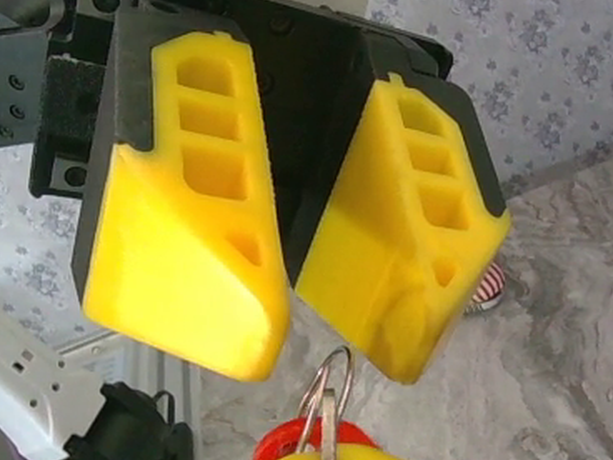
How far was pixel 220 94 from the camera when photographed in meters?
0.123

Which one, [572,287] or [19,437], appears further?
[572,287]

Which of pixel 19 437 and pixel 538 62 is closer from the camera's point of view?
pixel 19 437

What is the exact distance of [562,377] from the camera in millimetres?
544

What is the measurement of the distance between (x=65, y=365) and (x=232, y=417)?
209 millimetres

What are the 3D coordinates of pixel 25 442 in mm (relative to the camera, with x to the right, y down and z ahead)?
(-197, 149, 456)

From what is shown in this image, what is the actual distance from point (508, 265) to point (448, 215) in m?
0.578

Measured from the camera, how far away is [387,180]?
126mm

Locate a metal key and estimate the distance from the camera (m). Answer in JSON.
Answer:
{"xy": [327, 455], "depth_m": 0.082}

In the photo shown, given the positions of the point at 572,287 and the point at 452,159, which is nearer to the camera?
the point at 452,159

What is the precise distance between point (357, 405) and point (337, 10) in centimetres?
48.3

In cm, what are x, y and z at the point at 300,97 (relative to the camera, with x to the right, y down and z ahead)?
(-0.1, -3.2, 15.9)

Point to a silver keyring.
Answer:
(328, 385)

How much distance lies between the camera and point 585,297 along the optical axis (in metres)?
0.604

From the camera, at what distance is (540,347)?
1.888 feet

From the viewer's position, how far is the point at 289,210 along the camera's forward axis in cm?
17.3

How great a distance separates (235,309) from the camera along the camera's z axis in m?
0.094

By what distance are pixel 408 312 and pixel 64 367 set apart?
0.419 m

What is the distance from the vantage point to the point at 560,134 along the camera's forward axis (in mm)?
803
